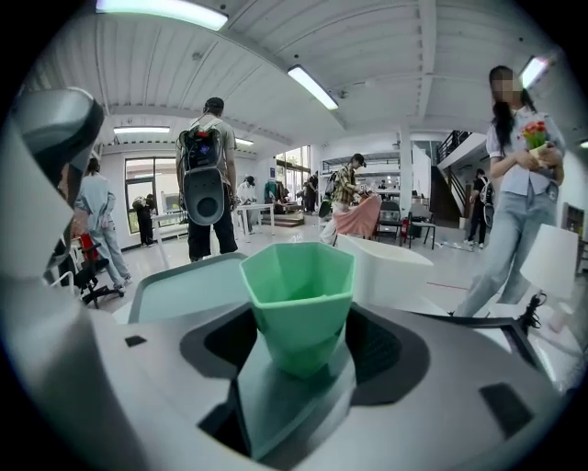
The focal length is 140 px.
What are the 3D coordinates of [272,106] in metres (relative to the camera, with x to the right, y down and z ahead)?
(-0.536, -2.783, 2.372)

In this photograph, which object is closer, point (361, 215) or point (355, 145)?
point (361, 215)

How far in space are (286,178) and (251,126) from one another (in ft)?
8.82

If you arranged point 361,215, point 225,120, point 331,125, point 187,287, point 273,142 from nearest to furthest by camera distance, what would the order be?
point 187,287, point 361,215, point 225,120, point 331,125, point 273,142

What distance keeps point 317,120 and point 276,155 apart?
7.108ft

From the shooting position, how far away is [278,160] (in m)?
5.34

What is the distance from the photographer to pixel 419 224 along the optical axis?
83.57 inches

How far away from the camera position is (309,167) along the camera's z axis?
5768 mm

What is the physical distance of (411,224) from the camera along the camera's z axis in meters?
2.25

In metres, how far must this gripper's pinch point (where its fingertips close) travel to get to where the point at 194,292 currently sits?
0.24

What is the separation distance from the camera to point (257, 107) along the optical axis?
235.6cm

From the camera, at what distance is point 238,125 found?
2.87 metres

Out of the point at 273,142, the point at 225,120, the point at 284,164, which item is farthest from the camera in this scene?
the point at 284,164

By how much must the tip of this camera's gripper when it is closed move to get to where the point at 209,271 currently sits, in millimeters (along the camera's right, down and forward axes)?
(-198, 36, 179)

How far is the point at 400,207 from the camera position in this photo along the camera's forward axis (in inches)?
103.05

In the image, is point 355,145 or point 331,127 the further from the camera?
point 355,145

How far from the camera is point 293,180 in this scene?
18.817 feet

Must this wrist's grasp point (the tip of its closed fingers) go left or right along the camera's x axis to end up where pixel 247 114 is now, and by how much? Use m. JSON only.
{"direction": "left", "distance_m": 1.159}

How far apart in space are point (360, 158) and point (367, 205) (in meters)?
0.90

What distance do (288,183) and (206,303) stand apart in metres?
5.95

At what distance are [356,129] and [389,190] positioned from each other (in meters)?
2.04

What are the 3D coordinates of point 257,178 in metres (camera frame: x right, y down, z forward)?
(-1.613, -2.288, 5.361)

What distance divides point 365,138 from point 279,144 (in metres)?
4.12

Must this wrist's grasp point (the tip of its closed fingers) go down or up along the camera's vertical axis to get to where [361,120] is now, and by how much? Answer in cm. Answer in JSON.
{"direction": "up", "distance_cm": 305.8}

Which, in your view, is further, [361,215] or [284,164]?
[284,164]

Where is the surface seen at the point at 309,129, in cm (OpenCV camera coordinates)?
(35.8, -305.2, 348.7)

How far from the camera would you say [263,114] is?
2.65m
